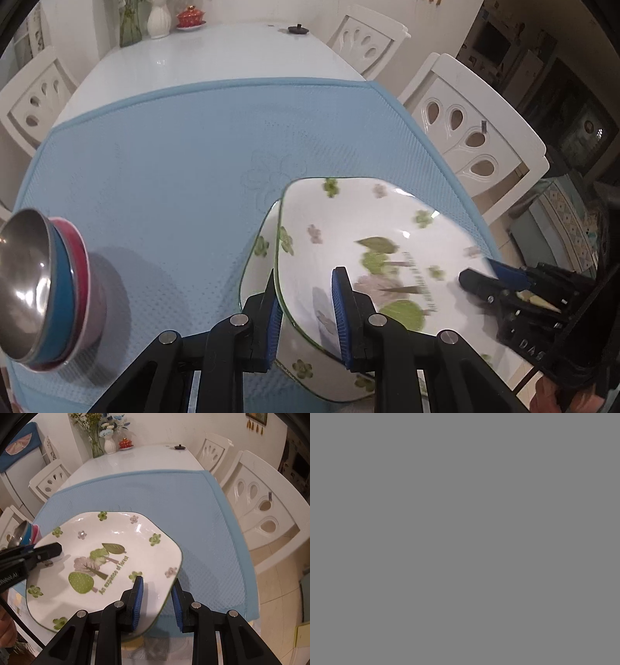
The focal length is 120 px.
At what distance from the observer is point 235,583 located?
6.59 inches

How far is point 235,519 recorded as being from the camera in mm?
245

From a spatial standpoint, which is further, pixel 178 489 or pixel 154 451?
pixel 154 451

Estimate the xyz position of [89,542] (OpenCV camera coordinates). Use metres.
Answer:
(-0.094, 0.003, 0.161)

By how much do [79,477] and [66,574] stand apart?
0.594 m

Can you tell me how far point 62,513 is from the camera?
32.2cm

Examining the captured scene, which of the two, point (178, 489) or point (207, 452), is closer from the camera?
point (178, 489)

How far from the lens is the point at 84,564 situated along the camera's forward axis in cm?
14.2

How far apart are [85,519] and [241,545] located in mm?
285

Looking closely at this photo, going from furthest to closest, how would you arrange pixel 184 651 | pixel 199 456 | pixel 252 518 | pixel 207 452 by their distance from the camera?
1. pixel 199 456
2. pixel 207 452
3. pixel 252 518
4. pixel 184 651

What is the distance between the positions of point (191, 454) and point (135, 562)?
0.718 m

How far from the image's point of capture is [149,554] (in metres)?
0.138

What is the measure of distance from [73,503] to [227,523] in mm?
452

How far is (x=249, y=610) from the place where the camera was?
0.135m

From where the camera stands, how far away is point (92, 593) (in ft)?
0.386

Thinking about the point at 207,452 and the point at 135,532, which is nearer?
the point at 135,532

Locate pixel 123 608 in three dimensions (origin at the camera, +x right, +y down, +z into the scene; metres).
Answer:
(-0.021, 0.045, 0.070)

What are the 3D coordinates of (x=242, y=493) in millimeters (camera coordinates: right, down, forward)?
(275, -150, 306)

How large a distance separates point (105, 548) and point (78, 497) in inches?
12.83

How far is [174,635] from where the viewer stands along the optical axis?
0.448 ft

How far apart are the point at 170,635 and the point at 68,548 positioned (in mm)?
195

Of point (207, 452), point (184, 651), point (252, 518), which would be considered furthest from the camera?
point (207, 452)

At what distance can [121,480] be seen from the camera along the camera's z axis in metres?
0.378
